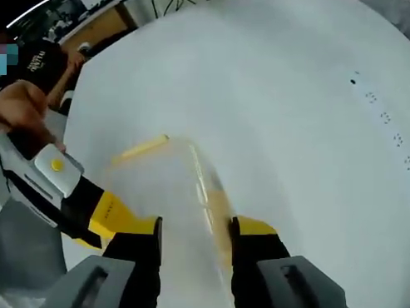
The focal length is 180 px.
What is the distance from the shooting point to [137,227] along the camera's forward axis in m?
0.086

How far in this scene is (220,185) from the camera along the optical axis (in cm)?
19.7

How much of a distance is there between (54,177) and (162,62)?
0.311 meters

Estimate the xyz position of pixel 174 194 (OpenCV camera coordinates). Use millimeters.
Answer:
(-36, 50, 206)

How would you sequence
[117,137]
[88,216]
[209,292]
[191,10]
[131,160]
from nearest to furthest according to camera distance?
[88,216] < [209,292] < [131,160] < [117,137] < [191,10]

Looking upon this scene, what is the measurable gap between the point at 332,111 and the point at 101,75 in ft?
1.636

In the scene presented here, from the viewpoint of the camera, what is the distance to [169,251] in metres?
0.181

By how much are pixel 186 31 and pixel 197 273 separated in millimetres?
464

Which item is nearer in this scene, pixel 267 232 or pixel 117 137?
pixel 267 232

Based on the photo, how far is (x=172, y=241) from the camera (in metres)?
0.186

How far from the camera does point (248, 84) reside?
0.240 metres

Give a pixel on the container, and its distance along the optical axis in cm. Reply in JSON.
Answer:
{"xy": [169, 214], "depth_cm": 20.0}

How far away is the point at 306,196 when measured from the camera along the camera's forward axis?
0.550 feet

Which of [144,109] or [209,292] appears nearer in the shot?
[209,292]

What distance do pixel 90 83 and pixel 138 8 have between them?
1879 millimetres

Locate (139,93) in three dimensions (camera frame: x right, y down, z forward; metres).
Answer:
(-0.119, -0.111, 0.292)

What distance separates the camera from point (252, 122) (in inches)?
8.54

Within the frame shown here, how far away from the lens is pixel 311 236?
0.150 metres
